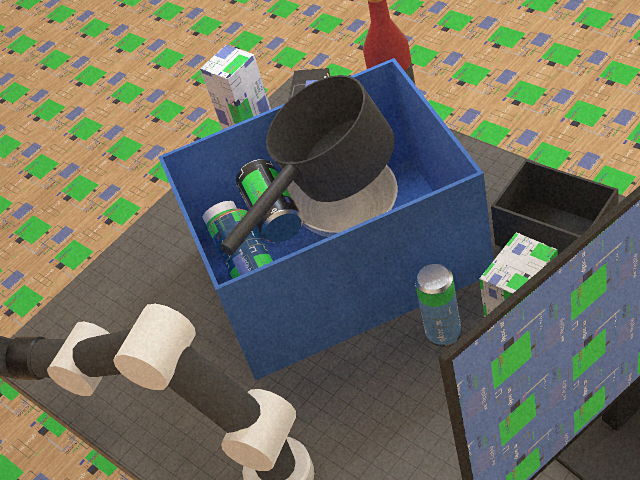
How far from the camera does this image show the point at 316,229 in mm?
1533

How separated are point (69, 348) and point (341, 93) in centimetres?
55.4

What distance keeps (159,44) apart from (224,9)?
265mm

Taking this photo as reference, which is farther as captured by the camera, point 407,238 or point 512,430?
point 407,238

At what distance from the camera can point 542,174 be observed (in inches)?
62.78

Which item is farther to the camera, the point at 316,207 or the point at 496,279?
the point at 316,207

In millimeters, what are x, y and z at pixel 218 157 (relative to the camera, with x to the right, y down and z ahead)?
(-159, -129, 1611)

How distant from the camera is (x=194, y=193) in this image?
164.2 centimetres

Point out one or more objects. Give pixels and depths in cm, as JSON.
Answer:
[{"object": "bin", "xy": [549, 206], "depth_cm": 164.0}, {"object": "can", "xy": [280, 212], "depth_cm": 148.8}]

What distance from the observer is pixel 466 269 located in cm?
154.5

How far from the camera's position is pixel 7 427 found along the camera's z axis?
260.3 cm

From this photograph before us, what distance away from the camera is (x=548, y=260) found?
4.488 feet

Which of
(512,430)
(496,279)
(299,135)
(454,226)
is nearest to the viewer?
(512,430)

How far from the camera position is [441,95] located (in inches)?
122.17

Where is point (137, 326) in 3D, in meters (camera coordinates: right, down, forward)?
(-0.220, 0.104, 1.239)

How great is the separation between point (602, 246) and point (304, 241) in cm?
73.8

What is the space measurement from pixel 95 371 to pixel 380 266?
0.420 meters

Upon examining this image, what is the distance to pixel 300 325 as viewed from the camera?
1.487 metres
